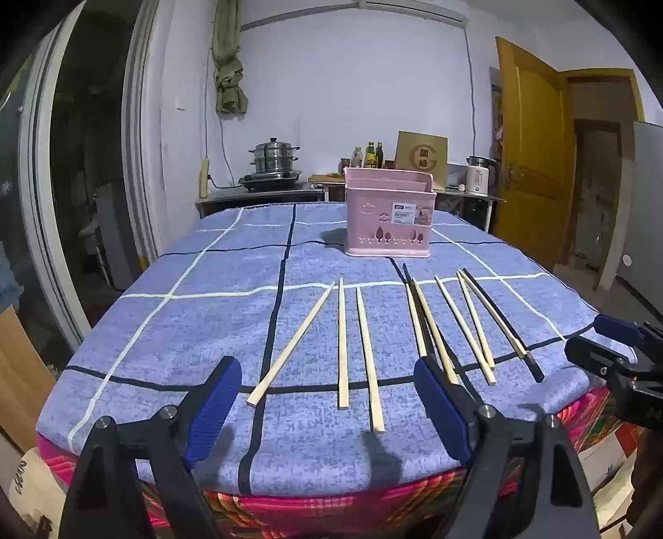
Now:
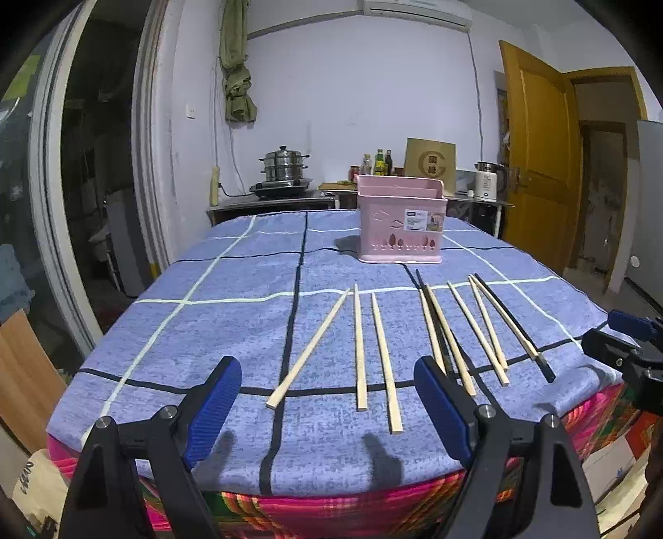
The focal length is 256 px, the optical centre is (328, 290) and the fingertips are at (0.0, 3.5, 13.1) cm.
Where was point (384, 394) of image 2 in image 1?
[366, 392]
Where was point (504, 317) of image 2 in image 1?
[492, 314]
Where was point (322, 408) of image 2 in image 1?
[303, 406]
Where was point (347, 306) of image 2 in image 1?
[331, 301]
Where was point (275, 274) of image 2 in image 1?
[260, 267]
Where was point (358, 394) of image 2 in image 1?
[340, 391]
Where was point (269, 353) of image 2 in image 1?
[251, 349]
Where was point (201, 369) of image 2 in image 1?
[183, 365]
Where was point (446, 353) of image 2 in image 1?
[432, 351]
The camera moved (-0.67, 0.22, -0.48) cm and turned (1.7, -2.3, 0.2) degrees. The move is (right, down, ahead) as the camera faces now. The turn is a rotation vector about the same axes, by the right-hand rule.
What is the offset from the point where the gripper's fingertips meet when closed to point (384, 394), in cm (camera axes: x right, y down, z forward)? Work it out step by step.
Same point in image 1: (366, 392)
Lens distortion: small
Corrected for the turn = (366, 392) rotated by (-1.7, 2.3, -0.2) degrees = (377, 401)
Shift in x = 377 − 384 = -7 px, too small to triangulate
Estimated depth ≈ 17.9 cm
Right of the camera ≈ 4.2 cm
Down from the camera ≈ 7.9 cm
From the fingertips = (right, down, depth) − fingertips = (4.2, 7.9, 17.9) − (0.0, 3.5, 13.1) = (4.2, 4.4, 4.8) cm
Would the fingertips close on that exact spot? no
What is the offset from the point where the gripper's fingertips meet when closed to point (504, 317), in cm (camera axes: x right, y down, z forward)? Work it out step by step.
Same point in image 1: (492, 314)
Lens distortion: too large to triangulate
Estimated depth ≈ 25.0 cm
Right of the camera ≈ 20.9 cm
Down from the camera ≈ 3.2 cm
From the fingertips = (right, down, depth) − fingertips = (20.9, 3.2, 25.0) − (0.0, 3.5, 13.1) = (20.9, -0.3, 11.9) cm
Would the fingertips close on that exact spot? no
